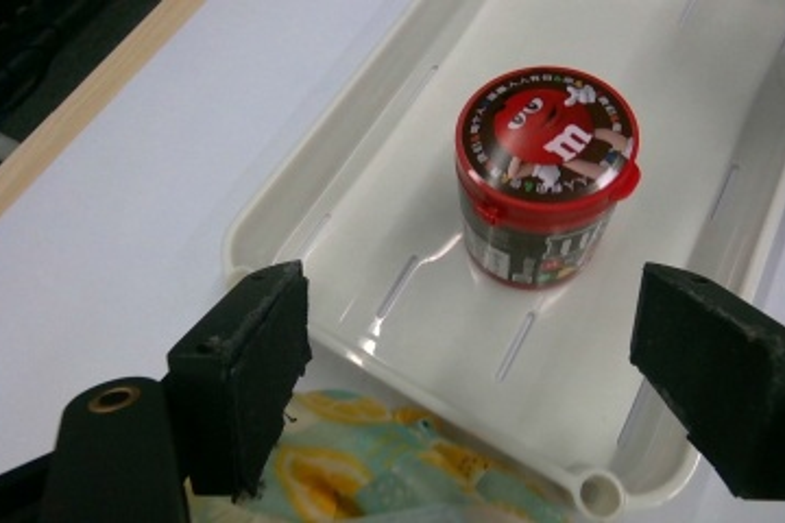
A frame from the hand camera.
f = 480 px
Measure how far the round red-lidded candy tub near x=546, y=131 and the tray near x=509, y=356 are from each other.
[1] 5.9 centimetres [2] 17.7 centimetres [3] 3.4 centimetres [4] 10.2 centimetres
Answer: 4
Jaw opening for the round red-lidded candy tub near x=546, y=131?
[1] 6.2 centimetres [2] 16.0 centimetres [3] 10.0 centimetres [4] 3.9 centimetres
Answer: 1
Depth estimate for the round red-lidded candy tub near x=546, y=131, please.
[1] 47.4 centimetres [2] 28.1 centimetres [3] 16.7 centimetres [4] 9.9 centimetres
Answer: 3
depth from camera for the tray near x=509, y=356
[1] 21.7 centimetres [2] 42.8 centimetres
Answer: 1
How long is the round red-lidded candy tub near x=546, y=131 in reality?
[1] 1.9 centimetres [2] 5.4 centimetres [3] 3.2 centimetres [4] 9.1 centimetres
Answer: 4
